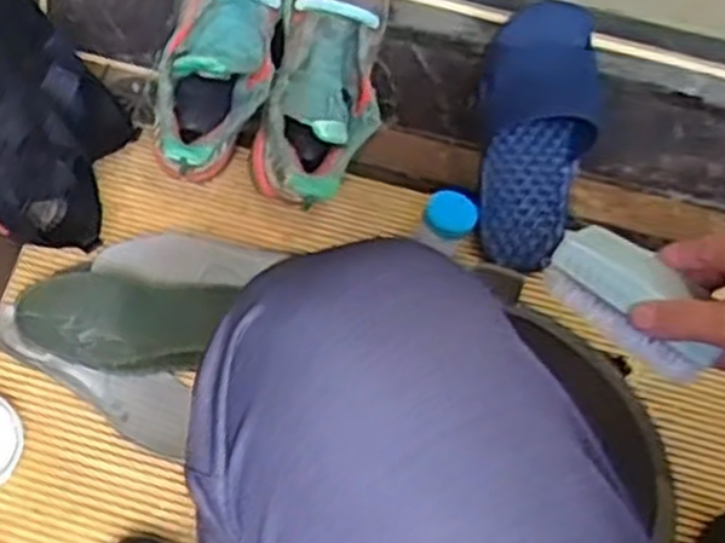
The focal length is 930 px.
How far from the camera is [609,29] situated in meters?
1.11

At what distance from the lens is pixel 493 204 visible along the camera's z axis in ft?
3.51

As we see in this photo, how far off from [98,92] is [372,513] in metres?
0.69

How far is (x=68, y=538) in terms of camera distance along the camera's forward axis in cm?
76.8

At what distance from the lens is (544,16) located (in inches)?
42.49

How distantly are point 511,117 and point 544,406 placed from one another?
2.308 feet

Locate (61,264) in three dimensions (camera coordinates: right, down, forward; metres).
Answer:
(-0.298, -0.007, 0.885)

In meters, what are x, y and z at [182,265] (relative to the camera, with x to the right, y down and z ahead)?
(-0.179, -0.006, 0.904)

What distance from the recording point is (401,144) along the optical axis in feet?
3.71

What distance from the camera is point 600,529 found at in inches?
14.64

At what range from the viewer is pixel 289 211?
1014 millimetres

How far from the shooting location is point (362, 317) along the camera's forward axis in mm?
354

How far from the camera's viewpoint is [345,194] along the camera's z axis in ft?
3.42

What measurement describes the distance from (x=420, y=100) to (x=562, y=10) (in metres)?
0.17

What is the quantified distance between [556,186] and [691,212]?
0.23 metres

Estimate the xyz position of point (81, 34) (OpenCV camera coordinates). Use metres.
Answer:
(-0.331, -0.282, 1.055)
